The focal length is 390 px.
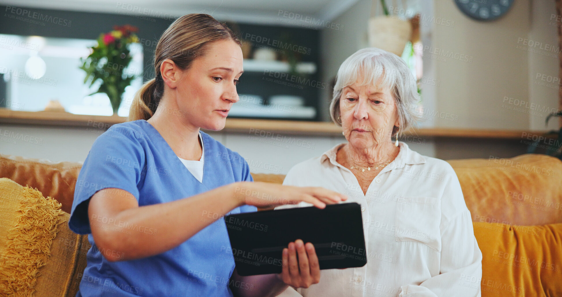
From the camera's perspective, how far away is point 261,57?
187 inches

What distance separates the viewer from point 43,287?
1078mm

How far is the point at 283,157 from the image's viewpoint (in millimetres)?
2100

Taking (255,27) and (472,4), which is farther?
(255,27)

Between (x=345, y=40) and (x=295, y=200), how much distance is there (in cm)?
393

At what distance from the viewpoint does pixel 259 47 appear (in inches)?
192

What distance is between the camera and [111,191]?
0.82 metres

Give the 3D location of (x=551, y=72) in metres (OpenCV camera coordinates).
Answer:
(1.71, -0.48, 2.49)

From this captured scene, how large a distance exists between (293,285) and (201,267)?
24cm

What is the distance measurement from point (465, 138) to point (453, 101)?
31 centimetres

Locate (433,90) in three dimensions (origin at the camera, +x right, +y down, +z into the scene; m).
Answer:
(1.02, -0.39, 2.64)

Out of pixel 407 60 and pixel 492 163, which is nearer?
pixel 492 163

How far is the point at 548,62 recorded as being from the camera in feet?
8.23

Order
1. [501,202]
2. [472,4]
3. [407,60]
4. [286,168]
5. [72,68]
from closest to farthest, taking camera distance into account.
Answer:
[501,202]
[286,168]
[472,4]
[407,60]
[72,68]

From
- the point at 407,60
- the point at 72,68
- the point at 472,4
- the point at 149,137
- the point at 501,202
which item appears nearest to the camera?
the point at 149,137

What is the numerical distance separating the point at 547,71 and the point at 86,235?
2739 millimetres

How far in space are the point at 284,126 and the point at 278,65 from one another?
2.88m

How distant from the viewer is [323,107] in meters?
4.88

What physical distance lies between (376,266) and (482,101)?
1.88 m

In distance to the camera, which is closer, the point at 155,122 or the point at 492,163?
the point at 155,122

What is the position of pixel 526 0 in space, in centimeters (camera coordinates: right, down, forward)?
(163, -98, 261)

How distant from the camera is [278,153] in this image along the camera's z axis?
2088 mm

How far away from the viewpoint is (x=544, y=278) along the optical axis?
1.42 metres
